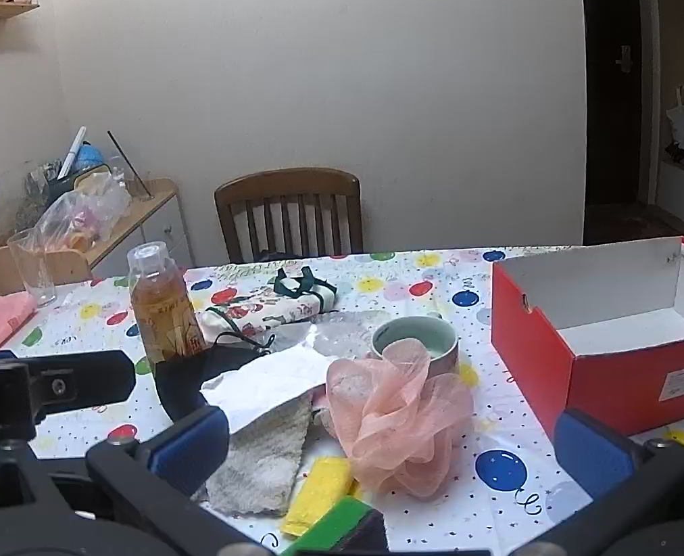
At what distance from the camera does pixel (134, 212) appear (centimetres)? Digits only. 130.9
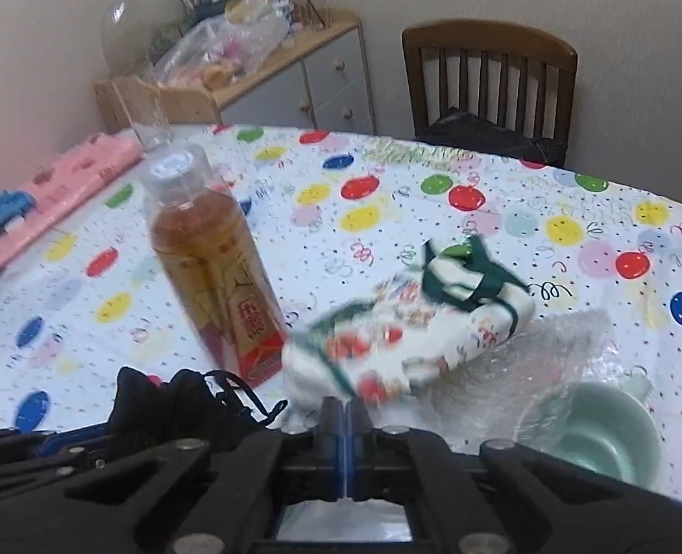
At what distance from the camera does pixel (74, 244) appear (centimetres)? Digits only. 60.2
